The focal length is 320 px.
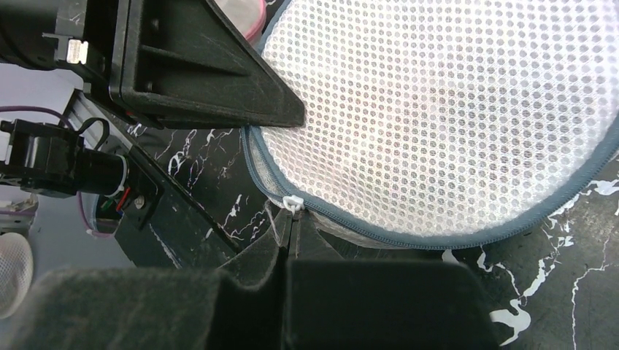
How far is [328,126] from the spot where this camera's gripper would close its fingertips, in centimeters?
4.7

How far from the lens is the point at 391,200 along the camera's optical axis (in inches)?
5.40

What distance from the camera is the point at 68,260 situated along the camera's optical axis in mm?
535

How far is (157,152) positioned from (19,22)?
13.12 inches

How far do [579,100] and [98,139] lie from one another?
0.634 m

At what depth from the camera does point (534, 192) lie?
0.395ft

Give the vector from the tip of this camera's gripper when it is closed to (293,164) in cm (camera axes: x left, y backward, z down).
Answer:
(0.0, 0.0, -2.4)

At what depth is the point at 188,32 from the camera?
149 mm

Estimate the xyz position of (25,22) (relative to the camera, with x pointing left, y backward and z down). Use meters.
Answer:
(0.123, -0.136, -0.068)

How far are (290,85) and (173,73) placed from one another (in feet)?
0.188

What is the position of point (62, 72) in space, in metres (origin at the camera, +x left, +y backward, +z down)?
(0.486, -0.613, -0.207)

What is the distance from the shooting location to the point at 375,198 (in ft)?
0.456

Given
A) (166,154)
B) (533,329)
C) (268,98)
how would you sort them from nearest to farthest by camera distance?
(268,98), (533,329), (166,154)

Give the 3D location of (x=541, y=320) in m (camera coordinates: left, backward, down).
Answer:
(-0.144, -0.195, 0.089)

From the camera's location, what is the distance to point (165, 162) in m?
0.437

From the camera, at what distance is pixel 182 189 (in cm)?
41.0

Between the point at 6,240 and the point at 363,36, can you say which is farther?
the point at 6,240

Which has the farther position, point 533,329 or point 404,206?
point 533,329

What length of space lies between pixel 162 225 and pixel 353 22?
36.4 cm

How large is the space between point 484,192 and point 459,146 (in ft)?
0.070

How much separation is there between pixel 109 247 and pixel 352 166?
471mm

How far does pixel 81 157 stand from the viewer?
1.342ft

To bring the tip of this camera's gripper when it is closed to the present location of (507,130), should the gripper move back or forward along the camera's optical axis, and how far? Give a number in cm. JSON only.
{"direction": "back", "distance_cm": 2.2}

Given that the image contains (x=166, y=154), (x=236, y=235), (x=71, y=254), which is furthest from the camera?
(x=71, y=254)

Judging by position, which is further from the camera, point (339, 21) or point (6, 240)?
point (6, 240)

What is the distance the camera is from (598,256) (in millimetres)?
187

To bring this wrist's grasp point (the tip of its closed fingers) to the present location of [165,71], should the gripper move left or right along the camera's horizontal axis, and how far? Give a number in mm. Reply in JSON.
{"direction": "left", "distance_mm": 59}
